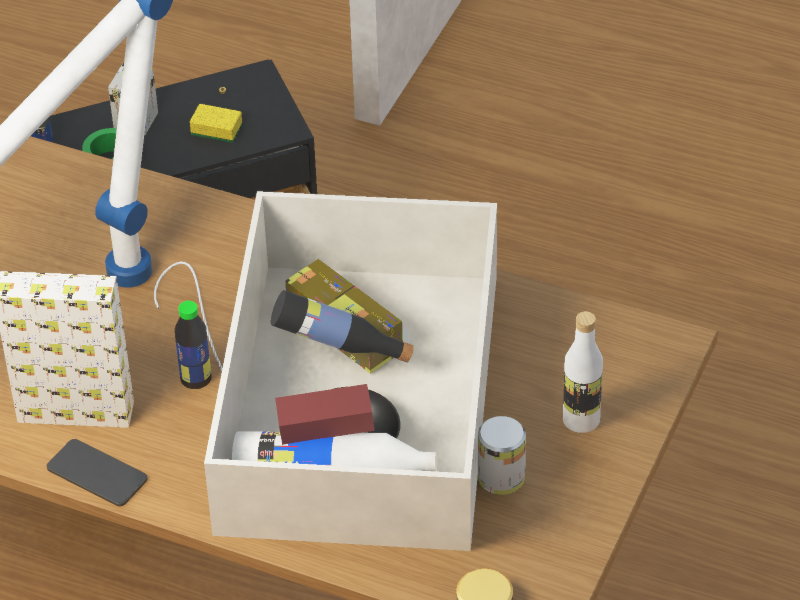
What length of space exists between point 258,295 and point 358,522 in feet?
1.740

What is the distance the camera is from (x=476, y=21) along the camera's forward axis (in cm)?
614.5

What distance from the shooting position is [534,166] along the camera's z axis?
18.956 feet

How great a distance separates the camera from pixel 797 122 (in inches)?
230.86

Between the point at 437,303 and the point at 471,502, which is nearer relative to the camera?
the point at 471,502

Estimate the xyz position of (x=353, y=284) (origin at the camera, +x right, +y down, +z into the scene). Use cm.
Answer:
(-7.9, -2.6, 432.9)

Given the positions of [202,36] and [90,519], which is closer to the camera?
[90,519]

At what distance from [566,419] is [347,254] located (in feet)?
1.654

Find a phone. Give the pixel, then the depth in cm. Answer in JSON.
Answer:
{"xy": [97, 472], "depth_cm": 403.8}

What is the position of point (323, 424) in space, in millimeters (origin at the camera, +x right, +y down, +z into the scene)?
(-117, 191, 3911)

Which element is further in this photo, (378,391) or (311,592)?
(311,592)

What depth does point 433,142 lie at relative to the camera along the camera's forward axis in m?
5.842

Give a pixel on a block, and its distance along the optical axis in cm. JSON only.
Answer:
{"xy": [324, 414], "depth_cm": 391.2}

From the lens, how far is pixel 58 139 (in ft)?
16.675

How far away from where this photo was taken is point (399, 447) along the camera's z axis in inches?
154.29

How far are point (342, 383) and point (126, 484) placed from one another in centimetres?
39.9

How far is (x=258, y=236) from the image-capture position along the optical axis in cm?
422.3

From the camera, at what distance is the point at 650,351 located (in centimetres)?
420.9

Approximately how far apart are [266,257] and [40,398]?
48.8cm
